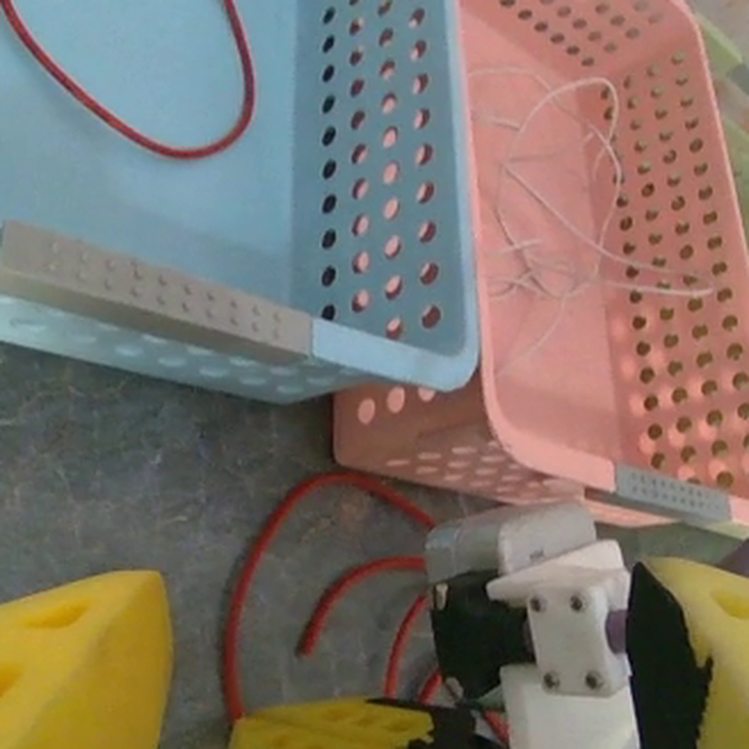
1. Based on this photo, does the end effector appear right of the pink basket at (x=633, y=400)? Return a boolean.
false
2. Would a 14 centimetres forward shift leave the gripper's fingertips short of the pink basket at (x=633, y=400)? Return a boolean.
true
